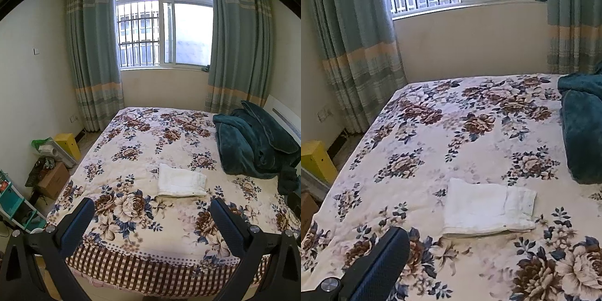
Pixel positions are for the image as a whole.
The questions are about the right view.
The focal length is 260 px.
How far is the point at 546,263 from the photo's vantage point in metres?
0.635

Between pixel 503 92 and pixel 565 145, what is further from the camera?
pixel 503 92

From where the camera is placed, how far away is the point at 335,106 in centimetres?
220.4

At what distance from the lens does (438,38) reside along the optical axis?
1776 millimetres

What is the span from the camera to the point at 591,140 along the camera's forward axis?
78.5 centimetres

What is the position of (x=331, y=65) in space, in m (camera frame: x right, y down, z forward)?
(-1.052, -0.695, 1.902)

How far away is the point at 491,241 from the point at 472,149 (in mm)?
448

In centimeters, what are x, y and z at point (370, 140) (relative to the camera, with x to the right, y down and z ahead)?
(-44.8, -5.7, 134.8)

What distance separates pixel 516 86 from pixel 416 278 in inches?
45.66

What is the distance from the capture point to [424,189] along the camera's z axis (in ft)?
3.143

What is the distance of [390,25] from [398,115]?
768 mm

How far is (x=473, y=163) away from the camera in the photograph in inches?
39.96

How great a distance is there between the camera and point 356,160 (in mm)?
1235

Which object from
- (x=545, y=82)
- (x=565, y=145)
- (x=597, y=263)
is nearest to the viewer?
(x=597, y=263)

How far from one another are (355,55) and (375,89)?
334 mm

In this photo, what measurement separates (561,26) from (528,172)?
1083 mm

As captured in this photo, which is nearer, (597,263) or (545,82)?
(597,263)

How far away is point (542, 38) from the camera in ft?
5.204

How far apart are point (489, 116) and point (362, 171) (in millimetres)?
667

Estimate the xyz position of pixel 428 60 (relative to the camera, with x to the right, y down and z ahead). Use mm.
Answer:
(-202, -689, 1902)

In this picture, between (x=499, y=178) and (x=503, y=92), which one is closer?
(x=499, y=178)

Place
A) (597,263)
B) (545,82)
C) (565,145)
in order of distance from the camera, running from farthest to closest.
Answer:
(545,82) > (565,145) > (597,263)

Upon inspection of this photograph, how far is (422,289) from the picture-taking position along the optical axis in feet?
2.133
